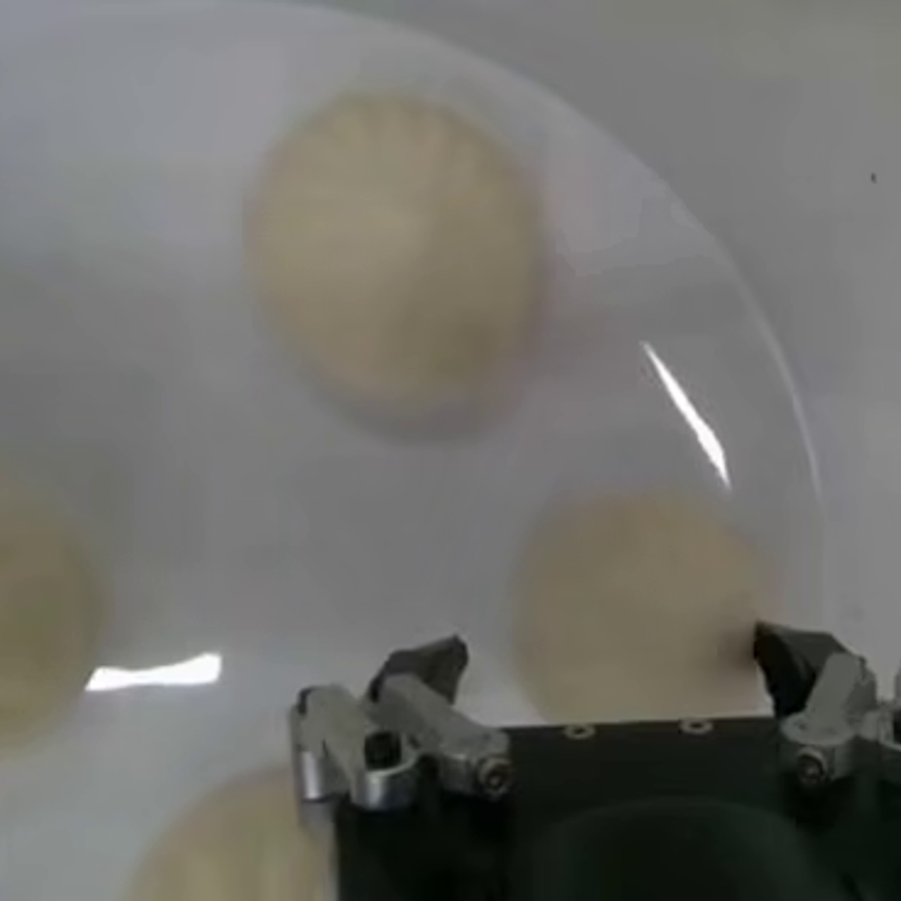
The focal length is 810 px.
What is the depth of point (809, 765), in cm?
14.8
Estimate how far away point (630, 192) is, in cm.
24.7
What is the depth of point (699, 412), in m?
0.26
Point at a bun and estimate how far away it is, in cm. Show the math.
Pixel: (640, 601)
Edge pixels: (514, 609), (759, 603)
Span in the image = √((759 - 514)² + (609 - 603)²) = 245 px
Physical span ≈ 8.2 cm
Depth = focal length × physical span / span in the image = 810 × 8.2 / 245 = 27.1 cm
